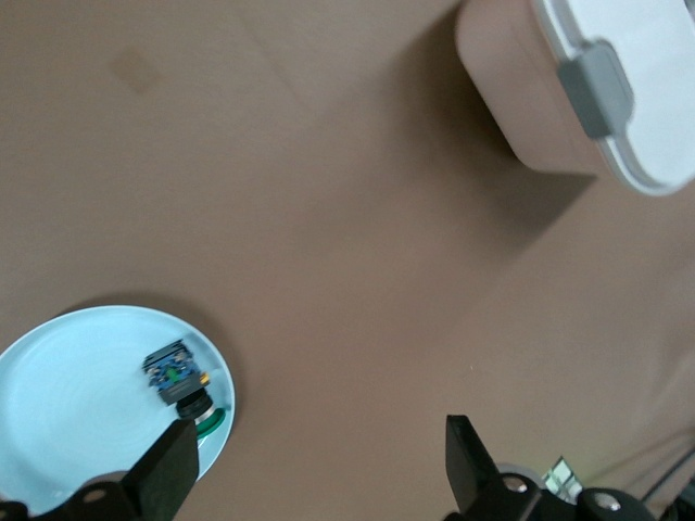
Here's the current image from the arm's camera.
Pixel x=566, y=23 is 152 millimetres above the table.
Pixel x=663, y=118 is 156 millimetres above the table.
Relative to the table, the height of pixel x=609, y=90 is 159 millimetres.
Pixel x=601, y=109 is 157 millimetres above the table.
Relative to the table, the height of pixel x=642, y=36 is 157 millimetres.
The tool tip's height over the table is 230 millimetres.
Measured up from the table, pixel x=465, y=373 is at 0 millimetres.
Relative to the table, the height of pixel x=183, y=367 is 29 millimetres.
